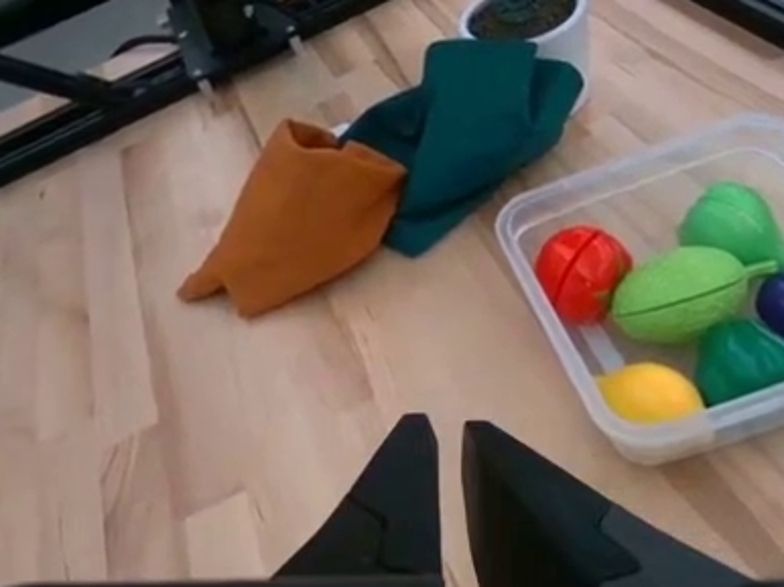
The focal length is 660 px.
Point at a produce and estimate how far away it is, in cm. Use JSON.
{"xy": [685, 287], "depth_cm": 33.9}
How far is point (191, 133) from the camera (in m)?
0.68
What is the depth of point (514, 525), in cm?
7.6
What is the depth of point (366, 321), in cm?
45.1
